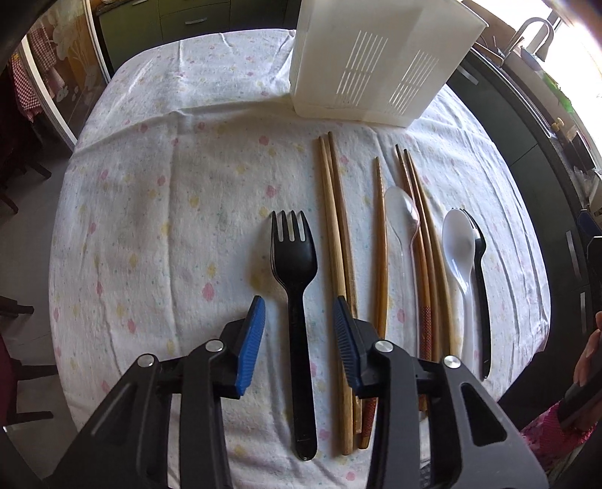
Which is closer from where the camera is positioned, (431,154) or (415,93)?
(415,93)

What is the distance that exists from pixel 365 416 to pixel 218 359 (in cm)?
10.8

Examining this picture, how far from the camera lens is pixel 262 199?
6.07 inches

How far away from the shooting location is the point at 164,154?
0.503ft

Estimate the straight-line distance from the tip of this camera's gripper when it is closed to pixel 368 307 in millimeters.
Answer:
47

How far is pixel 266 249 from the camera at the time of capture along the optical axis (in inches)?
5.66

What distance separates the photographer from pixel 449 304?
0.147 meters

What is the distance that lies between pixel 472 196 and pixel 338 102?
174mm

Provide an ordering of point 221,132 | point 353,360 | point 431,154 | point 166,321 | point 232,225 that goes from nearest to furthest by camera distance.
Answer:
point 353,360, point 166,321, point 232,225, point 221,132, point 431,154

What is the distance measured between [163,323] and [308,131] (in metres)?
0.181

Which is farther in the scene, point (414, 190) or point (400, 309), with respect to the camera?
point (414, 190)

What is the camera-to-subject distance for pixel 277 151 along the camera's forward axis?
0.170 m

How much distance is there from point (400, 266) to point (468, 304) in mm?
72

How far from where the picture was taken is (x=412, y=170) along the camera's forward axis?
7.21 inches

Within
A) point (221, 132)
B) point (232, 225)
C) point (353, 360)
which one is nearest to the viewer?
point (353, 360)

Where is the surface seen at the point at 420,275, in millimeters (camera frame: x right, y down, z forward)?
(90, 21, 154)

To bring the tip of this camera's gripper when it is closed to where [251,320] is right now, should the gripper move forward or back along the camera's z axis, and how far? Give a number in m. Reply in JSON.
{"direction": "back", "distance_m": 0.036}

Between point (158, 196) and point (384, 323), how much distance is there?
17.7 cm

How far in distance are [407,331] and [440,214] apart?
110 millimetres

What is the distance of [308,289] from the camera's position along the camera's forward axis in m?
0.140

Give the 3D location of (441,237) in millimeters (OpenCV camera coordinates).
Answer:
(121, -8, 172)

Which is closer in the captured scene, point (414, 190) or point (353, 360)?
point (353, 360)

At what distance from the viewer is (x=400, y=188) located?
0.585 ft

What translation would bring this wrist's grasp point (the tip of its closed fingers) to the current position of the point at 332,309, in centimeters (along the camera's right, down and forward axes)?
(2.1, 0.3, 0.5)

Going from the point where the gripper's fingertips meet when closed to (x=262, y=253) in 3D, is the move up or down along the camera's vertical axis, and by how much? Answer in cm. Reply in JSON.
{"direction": "up", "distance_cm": 3.1}

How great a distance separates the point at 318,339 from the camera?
13.1 centimetres

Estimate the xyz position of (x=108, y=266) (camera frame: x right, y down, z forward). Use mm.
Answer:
(-132, 14, 120)
